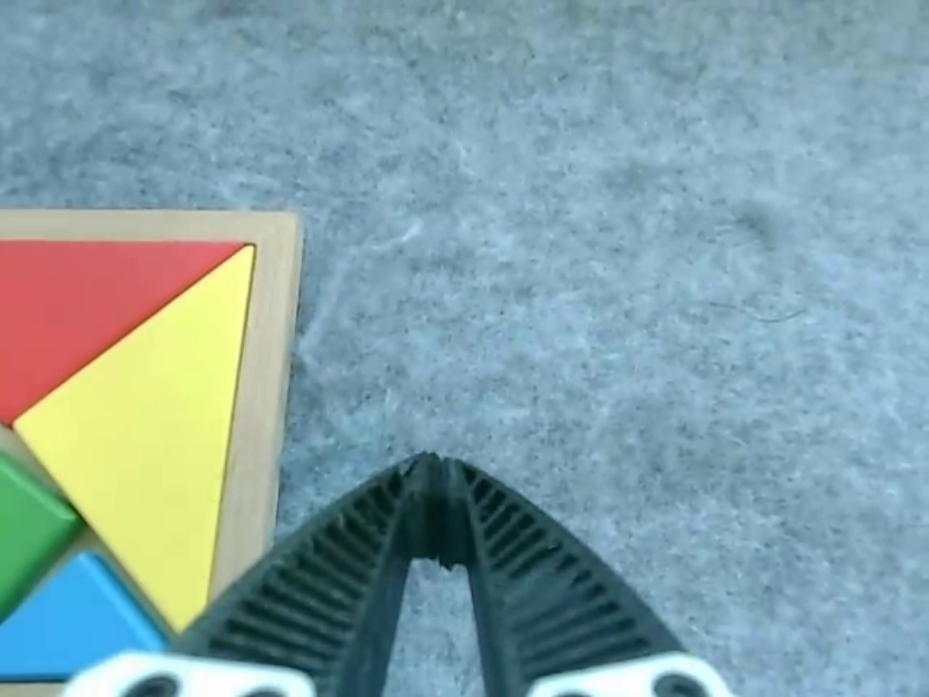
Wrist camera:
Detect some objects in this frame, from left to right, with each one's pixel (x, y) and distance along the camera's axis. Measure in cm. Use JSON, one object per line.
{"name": "green block", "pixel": [37, 526], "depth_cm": 13.9}
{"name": "red triangle block", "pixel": [63, 305], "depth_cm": 15.8}
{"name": "blue block", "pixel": [83, 614], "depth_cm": 13.4}
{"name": "yellow triangle block", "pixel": [137, 439], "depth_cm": 14.7}
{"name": "wooden puzzle tray", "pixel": [144, 356], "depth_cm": 15.4}

